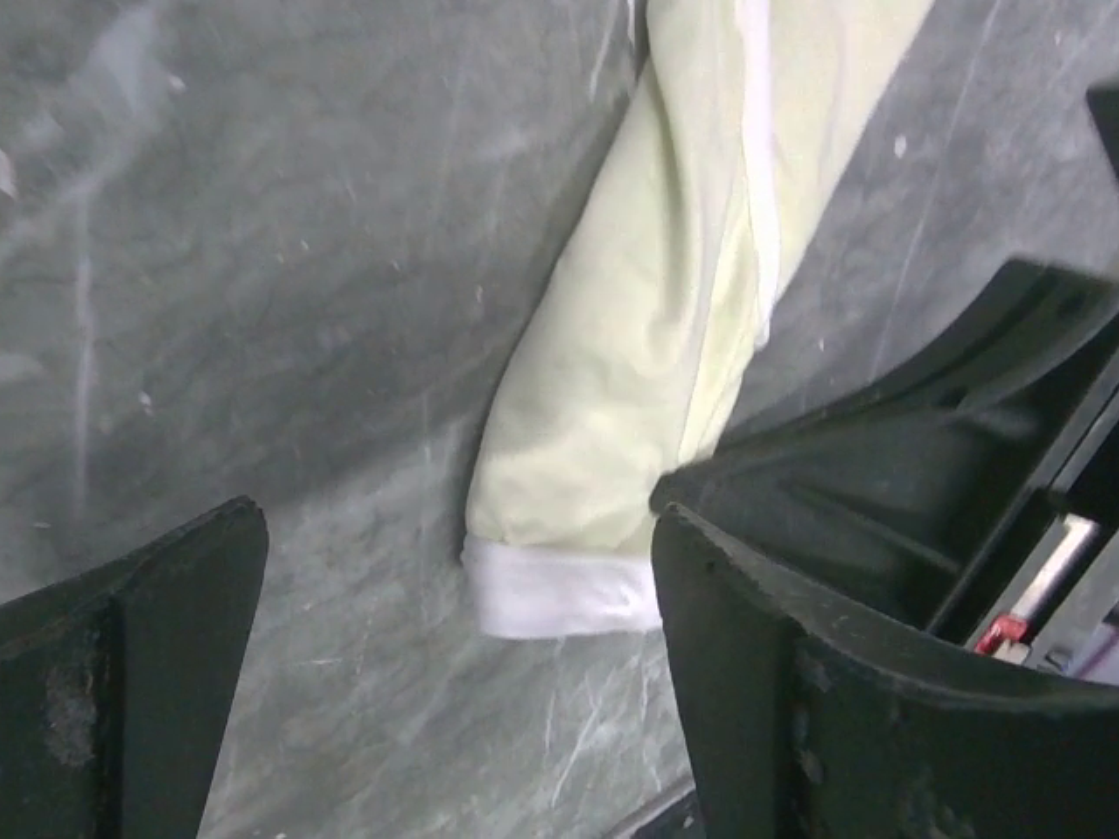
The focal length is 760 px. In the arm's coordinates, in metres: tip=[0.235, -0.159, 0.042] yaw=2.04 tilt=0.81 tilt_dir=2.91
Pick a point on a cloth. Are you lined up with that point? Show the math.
Cloth: at (768, 70)
Where the gripper would land if lowered vertically: (378, 462)
Gap right in the image ≈ 0.101 m
Gap up in the image ≈ 0.090 m
Image right, in the arm's axes = (cos(yaw), sin(yaw)) = (cos(2.04), sin(2.04)) = (-0.452, 0.892)
Image up, in the arm's axes = (-sin(yaw), cos(yaw)) = (-0.892, -0.452)
Move = gap right * image right + gap up * image up = 0.101 * (-0.452, 0.892) + 0.090 * (-0.892, -0.452) = (-0.126, 0.049) m
New position = tip + move = (0.235, -0.159) + (-0.126, 0.049) = (0.109, -0.110) m
Length of the move = sqrt((-0.126)^2 + 0.049^2) = 0.135 m
Lined up (within 0.02 m)? 0.135 >= 0.02, so no
